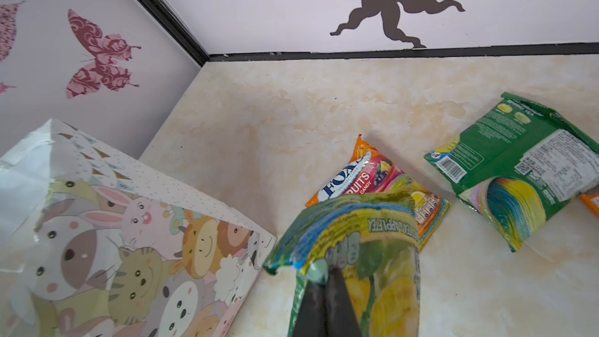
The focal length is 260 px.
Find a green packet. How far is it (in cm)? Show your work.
Location: (521, 162)
Edge pixels: (470, 205), (572, 124)
Span in pixels = √((572 − 470)² + (205 − 124)²) = 130 px
Physical span ≈ 14.3 cm
Distance = focal length × physical span ÷ span in pixels = 260 × 14.3 ÷ 130 = 28.6 cm
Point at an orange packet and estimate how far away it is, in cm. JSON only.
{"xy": [371, 173], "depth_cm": 35.6}
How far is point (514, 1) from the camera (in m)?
0.400
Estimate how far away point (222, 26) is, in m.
0.698
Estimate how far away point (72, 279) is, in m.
0.176
